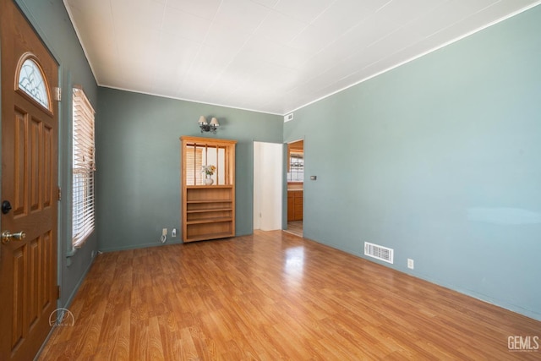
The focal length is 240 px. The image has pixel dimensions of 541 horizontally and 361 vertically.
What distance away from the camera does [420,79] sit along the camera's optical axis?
2967mm

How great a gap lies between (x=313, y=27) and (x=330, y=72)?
3.64 ft

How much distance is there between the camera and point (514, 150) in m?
2.24

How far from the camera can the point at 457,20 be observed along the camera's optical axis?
2.33 meters

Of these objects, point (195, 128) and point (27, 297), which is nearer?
point (27, 297)

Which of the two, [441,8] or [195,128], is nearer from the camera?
[441,8]

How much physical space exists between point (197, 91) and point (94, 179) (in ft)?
7.10

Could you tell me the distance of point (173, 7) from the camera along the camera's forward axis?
2172mm

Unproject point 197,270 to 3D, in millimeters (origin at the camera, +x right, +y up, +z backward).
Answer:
(-972, -1191, -3230)

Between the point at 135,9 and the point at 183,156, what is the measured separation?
2555 mm

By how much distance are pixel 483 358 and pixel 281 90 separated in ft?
12.8

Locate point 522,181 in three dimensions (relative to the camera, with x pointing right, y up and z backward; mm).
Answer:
(2275, -8, -2191)

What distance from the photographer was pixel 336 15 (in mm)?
2256

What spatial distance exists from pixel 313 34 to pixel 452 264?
2906 millimetres

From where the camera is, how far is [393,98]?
329cm

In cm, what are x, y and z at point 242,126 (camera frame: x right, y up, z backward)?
(-60, 115, -516)

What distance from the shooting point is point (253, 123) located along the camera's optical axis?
5285 mm

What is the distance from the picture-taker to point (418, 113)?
9.84ft

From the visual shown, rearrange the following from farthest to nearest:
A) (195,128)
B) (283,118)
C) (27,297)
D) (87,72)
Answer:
1. (283,118)
2. (195,128)
3. (87,72)
4. (27,297)

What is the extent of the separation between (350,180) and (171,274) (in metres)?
2.95

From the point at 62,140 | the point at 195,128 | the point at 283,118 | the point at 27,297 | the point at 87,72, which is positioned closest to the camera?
the point at 27,297

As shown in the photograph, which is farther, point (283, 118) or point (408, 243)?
point (283, 118)

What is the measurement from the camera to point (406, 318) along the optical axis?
2.13 m
